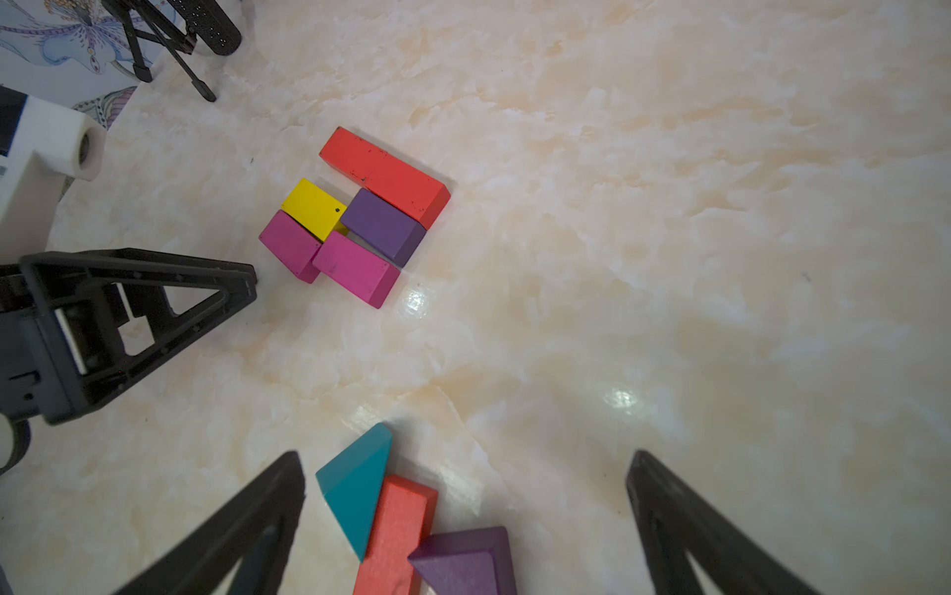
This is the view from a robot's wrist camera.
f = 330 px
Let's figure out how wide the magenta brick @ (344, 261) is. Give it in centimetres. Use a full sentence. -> The estimated width of the magenta brick @ (344, 261) is 2.8 cm.
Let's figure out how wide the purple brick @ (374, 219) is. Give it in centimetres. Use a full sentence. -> The estimated width of the purple brick @ (374, 219) is 3.0 cm.
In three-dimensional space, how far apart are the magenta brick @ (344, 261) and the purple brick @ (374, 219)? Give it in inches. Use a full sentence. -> The Euclidean distance from the magenta brick @ (344, 261) to the purple brick @ (374, 219) measures 1.3 in.
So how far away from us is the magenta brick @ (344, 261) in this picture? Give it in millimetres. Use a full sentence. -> Looking through the camera, the magenta brick @ (344, 261) is about 231 mm away.
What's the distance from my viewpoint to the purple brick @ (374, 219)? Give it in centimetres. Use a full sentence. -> The camera is separated from the purple brick @ (374, 219) by 23.4 cm.
